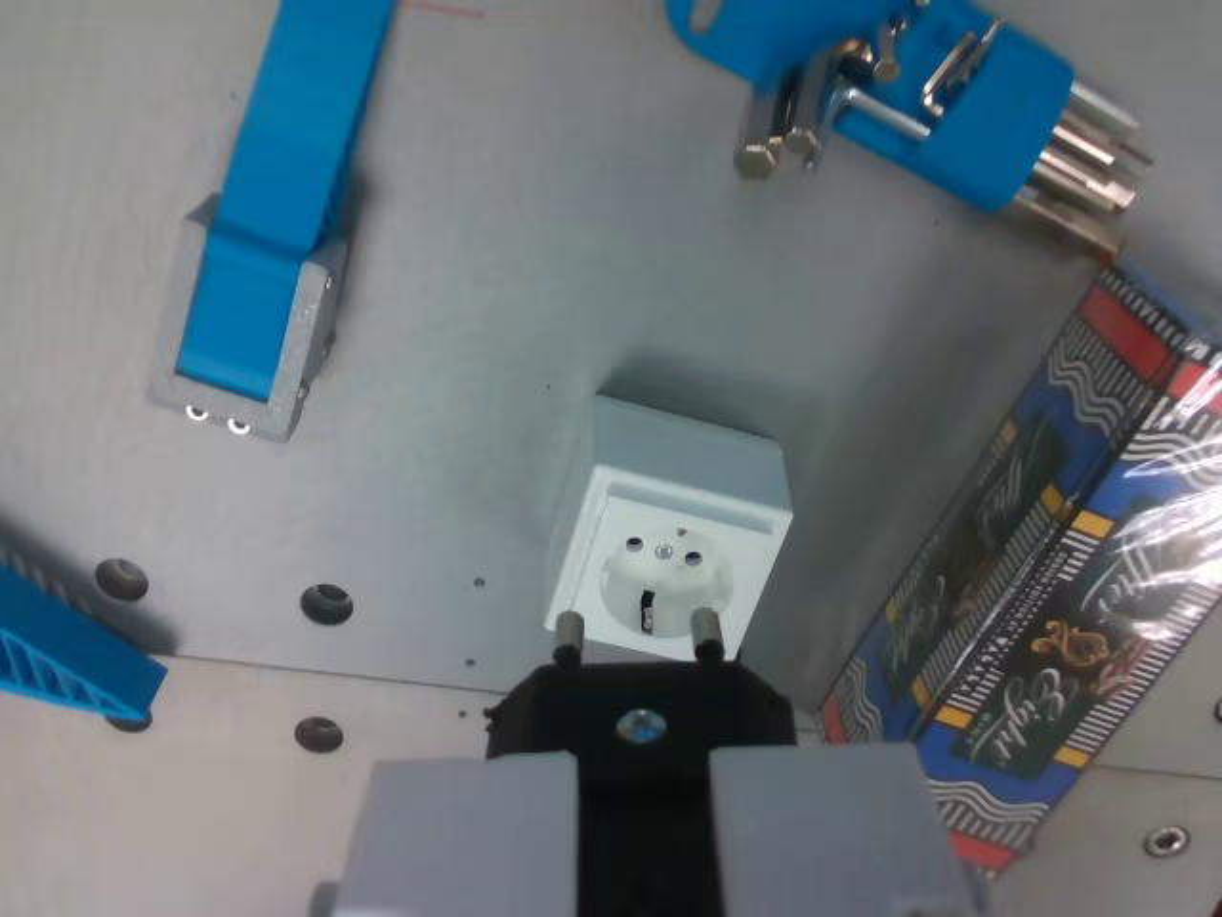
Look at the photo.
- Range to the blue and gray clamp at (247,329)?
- 0.313 m
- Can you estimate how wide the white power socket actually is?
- 0.067 m
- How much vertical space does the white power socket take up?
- 0.051 m
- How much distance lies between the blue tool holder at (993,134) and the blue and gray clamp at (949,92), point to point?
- 0.017 m
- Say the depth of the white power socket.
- 0.332 m
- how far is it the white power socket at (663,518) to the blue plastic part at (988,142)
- 0.135 m
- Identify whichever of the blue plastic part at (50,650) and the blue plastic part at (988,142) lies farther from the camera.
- the blue plastic part at (50,650)
